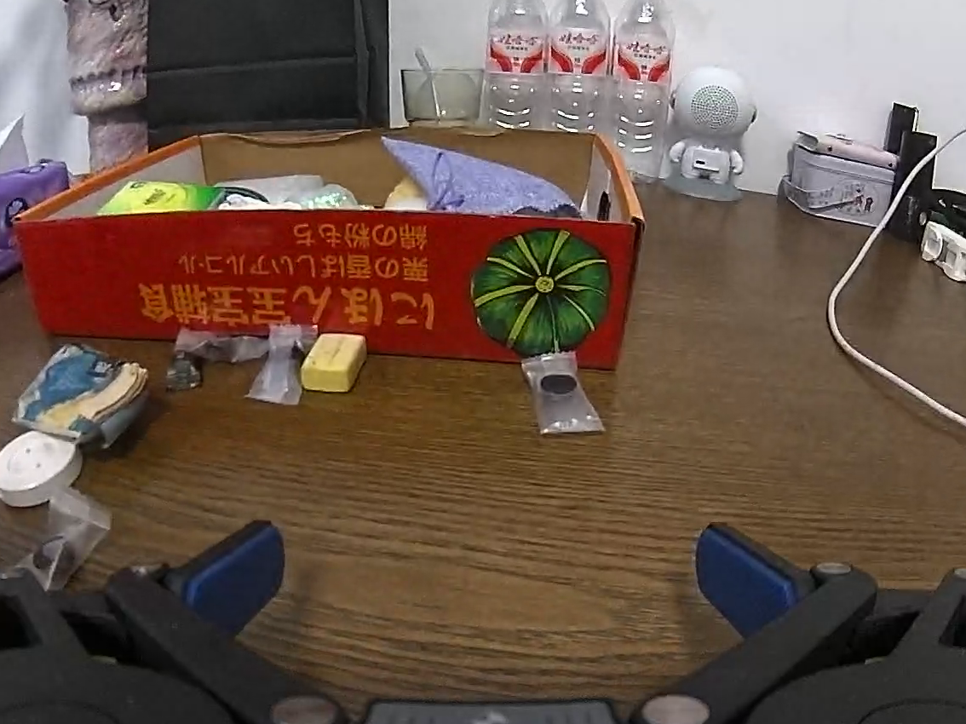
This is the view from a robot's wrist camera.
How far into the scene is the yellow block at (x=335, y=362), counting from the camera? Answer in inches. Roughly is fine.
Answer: 10
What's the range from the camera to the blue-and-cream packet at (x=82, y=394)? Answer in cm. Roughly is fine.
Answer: 22
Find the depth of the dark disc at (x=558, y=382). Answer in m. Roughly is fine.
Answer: 0.27
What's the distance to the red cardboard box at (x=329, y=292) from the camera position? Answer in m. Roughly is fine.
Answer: 0.28
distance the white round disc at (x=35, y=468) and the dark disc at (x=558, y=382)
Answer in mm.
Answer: 218
